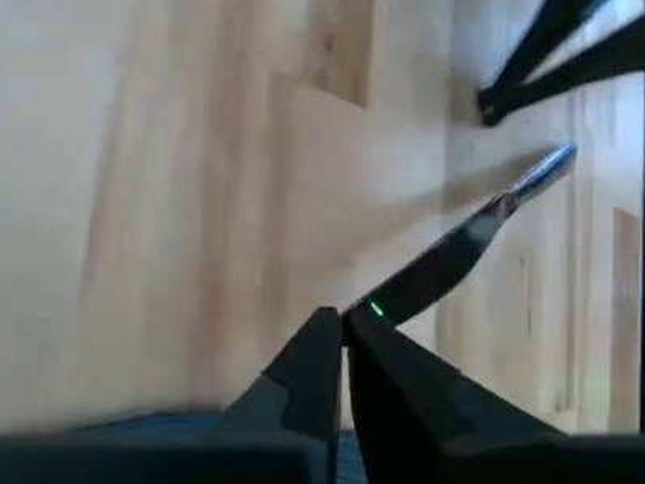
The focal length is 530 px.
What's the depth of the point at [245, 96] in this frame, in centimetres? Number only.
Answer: 15
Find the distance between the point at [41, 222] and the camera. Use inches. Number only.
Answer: 4
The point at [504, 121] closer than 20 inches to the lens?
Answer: yes
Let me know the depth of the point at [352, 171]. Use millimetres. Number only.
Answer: 178
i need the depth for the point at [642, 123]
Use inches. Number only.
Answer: 14
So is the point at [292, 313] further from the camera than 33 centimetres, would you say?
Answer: no
